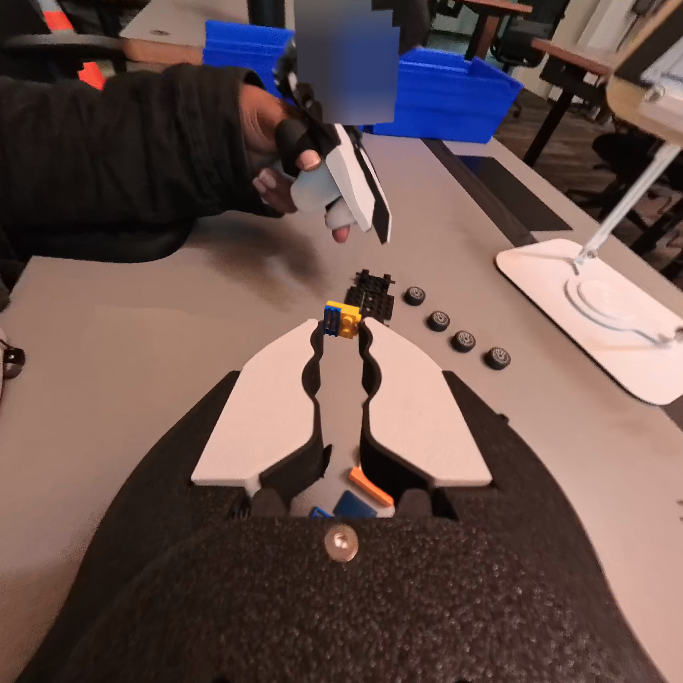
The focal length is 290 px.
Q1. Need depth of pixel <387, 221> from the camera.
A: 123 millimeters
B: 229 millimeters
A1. B: 229 millimeters

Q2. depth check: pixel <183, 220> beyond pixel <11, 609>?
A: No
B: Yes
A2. B: Yes

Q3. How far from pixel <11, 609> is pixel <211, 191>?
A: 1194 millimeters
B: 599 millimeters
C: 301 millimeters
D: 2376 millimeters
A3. C: 301 millimeters

